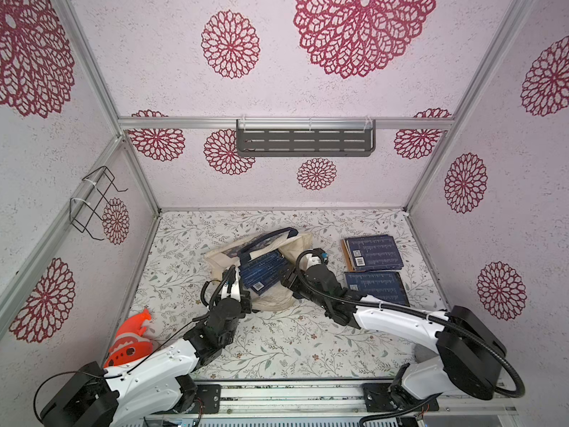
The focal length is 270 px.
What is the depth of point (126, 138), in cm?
98.1
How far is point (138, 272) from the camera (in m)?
1.07
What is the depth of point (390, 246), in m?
1.03
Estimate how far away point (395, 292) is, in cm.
94.7
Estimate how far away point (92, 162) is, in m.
0.84
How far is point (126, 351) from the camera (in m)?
0.75
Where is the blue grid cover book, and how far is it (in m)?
(380, 252), 1.014 m
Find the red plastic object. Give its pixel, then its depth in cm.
(130, 345), 76.6 cm
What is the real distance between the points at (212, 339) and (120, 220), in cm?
63.6
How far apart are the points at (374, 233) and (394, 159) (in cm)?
31.2
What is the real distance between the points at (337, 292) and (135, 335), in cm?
62.2
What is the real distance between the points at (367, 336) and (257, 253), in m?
0.45
